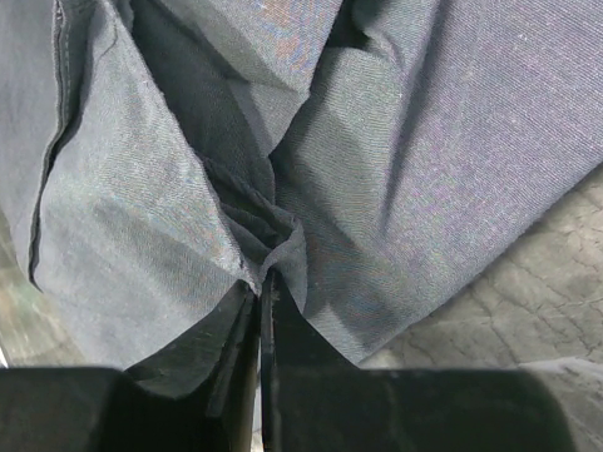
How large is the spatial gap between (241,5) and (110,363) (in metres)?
0.15

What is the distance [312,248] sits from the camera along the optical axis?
0.494 ft

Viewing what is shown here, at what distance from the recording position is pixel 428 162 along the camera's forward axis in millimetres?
127

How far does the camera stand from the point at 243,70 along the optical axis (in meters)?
0.15

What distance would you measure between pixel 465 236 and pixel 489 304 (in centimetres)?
2.1

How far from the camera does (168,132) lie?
132 mm

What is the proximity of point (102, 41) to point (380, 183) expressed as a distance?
0.311 feet

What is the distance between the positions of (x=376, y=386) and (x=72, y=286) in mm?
187

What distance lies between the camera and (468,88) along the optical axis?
0.12 meters

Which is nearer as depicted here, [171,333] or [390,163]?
[390,163]

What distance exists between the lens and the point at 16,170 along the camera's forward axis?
0.23m

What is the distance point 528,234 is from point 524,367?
0.116 feet

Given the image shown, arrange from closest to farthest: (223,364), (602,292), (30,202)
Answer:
1. (223,364)
2. (602,292)
3. (30,202)

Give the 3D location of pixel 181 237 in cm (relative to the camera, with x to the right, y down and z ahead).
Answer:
(-3.5, 0.3, 14.0)

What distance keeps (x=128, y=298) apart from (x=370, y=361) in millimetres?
90

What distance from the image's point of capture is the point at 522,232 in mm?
119

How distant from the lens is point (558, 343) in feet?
0.41

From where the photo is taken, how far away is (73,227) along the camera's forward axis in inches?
6.74

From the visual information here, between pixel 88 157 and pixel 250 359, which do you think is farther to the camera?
pixel 88 157

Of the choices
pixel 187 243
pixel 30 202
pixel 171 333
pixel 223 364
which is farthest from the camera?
pixel 30 202

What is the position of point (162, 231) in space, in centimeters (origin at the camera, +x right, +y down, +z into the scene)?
(-4.1, 0.1, 14.5)

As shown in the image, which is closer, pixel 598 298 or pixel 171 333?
pixel 598 298

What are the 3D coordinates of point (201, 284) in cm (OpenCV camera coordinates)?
(-3.1, 1.8, 15.1)
